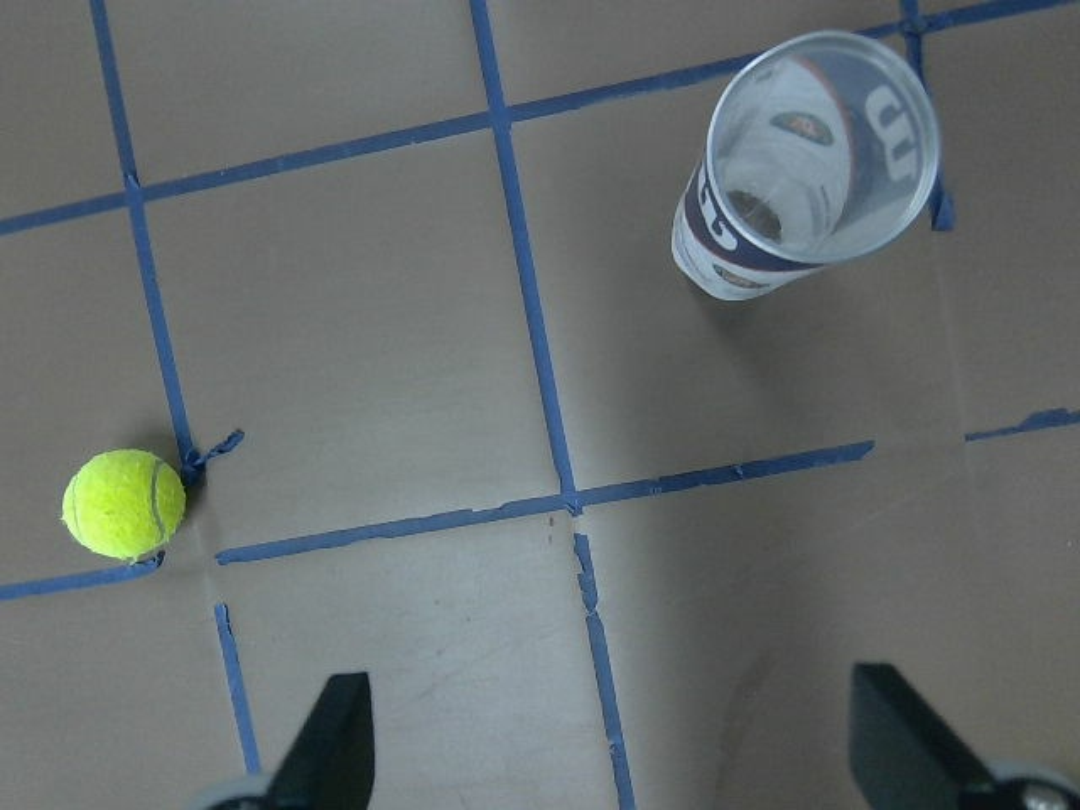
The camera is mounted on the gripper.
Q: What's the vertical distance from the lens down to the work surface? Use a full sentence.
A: The lens's height over the work surface is 18.8 inches.
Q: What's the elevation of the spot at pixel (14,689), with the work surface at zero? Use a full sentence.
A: Relative to the work surface, the height of the spot at pixel (14,689) is 0.0 inches.
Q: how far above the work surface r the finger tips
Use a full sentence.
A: To bring its tips level with the work surface, the hand must descend 12.6 inches.
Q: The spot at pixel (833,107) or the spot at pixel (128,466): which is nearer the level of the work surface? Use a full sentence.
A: The one that's lower is the spot at pixel (128,466).
